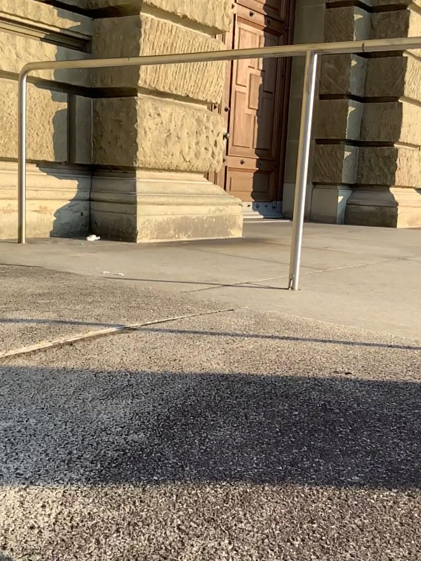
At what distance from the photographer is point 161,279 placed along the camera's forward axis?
2.79 meters

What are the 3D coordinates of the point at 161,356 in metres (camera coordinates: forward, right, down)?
(1.53, -0.11, 0.17)

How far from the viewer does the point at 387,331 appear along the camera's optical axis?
6.77 feet

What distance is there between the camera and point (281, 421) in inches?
46.2

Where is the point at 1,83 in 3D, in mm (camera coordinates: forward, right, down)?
(4189, -1265, -1192)

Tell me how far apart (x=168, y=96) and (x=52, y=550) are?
430 cm

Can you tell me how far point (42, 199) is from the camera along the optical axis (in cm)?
442

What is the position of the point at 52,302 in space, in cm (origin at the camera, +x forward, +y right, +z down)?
(207, -48, 7)

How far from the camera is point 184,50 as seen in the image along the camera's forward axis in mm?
4865

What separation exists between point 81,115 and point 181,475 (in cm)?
415

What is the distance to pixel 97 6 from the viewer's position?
4.66 meters

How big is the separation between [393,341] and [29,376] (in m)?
1.04

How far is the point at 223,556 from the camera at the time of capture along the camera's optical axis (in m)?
0.76

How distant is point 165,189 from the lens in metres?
4.68

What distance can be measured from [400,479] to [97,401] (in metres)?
0.55

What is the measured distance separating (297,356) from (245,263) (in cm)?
215

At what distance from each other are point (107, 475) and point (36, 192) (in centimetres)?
366

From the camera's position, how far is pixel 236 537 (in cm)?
80
